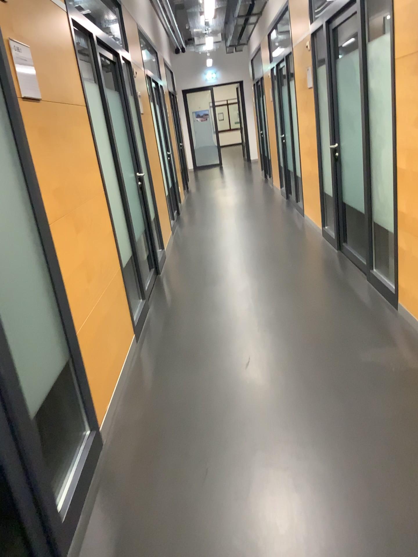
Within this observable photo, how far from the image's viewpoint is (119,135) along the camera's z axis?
344cm

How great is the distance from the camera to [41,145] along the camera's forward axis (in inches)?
75.7

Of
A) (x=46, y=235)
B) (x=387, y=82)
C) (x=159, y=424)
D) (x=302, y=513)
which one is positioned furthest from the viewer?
(x=387, y=82)

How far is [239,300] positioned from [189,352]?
2.91 feet

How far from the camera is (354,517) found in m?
1.63

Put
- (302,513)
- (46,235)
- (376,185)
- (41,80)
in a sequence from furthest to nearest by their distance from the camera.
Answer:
1. (376,185)
2. (41,80)
3. (46,235)
4. (302,513)

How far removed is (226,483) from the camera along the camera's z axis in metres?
1.88

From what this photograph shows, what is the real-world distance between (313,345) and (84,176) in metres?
1.69

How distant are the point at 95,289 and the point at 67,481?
95 cm

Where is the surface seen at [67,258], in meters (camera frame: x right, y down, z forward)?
(-0.63, -0.06, 2.08)

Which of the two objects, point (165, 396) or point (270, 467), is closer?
point (270, 467)

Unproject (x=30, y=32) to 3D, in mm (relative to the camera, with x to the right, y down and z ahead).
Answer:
(-761, -1029, 1986)

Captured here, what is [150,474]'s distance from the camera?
1988 millimetres

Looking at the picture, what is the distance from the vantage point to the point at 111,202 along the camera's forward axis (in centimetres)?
305

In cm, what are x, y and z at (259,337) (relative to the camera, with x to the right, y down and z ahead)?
(34, 43, 310)

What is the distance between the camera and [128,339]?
305cm

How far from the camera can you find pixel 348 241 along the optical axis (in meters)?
4.56

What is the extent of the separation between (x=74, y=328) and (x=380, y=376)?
1604 millimetres

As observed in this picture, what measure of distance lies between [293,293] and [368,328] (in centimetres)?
84

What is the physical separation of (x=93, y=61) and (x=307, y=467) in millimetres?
2682

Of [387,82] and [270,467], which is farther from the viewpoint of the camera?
[387,82]

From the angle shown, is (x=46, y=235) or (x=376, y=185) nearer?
(x=46, y=235)

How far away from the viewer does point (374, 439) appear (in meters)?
2.00
